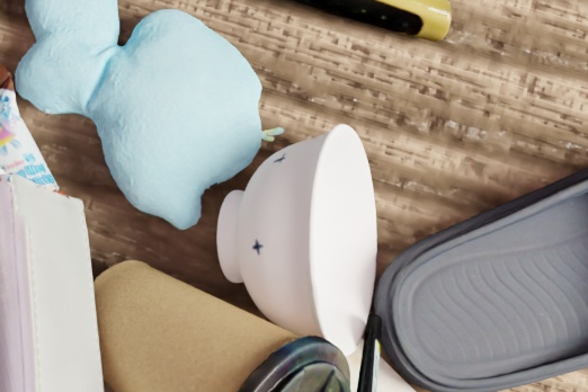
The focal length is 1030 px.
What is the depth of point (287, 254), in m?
0.515
